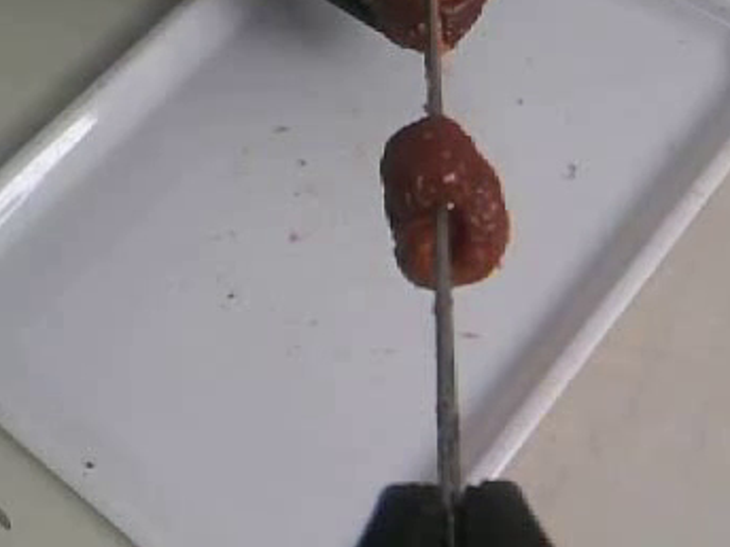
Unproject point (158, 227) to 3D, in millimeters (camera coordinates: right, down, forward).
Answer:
(-68, -15, 349)

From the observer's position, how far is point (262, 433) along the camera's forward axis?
31.1 cm

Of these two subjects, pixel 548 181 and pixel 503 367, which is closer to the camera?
pixel 503 367

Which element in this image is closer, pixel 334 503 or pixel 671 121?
pixel 334 503

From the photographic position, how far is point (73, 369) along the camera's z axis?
330 mm

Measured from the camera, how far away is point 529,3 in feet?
1.21

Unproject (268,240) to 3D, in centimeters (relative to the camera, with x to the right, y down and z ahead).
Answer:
(-3.1, -1.1, 34.1)

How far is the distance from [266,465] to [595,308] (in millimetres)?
108

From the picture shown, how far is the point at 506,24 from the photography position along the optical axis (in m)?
0.37

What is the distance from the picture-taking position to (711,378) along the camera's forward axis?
300mm

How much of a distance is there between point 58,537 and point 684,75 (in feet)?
0.80

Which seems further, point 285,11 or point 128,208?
point 285,11

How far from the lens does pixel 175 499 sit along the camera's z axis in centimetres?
30.6

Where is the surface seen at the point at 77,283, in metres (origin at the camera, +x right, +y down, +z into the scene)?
(-0.092, 0.003, 0.344)

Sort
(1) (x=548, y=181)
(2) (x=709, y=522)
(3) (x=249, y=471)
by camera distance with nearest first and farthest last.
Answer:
1. (2) (x=709, y=522)
2. (3) (x=249, y=471)
3. (1) (x=548, y=181)

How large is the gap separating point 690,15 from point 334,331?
0.17m

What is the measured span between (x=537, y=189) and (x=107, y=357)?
5.72 inches

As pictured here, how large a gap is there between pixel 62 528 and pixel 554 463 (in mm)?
143

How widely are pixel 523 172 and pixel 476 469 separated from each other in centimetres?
10.2

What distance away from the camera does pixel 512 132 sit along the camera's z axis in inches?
13.61

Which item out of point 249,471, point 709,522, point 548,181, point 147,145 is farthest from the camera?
point 147,145

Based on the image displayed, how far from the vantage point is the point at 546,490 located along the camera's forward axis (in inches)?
11.54

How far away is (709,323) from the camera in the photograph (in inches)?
12.12
